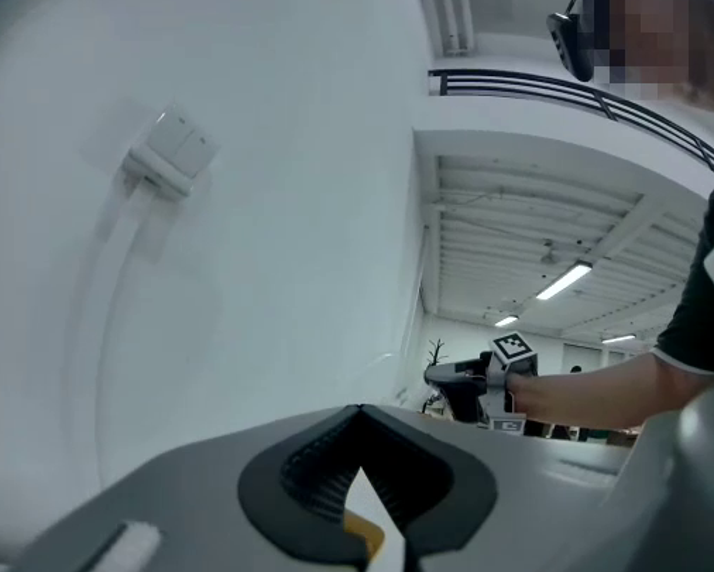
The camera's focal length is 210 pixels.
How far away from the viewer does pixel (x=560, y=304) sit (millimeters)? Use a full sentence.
From the lens, pixel (x=560, y=304) is about 3204 mm away.
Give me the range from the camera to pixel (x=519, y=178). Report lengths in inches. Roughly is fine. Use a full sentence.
The distance between the lens and pixel (x=519, y=178) is 56 in.
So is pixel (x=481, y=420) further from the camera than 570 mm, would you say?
no
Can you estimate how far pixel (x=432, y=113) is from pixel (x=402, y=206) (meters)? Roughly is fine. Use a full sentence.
The segment joining pixel (x=402, y=206) and pixel (x=432, y=113) has a length of 0.70 m.
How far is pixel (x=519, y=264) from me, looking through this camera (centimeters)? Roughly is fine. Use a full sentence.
The distance between the lens and pixel (x=519, y=264) is 257 cm.
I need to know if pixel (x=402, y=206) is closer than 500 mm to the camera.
no
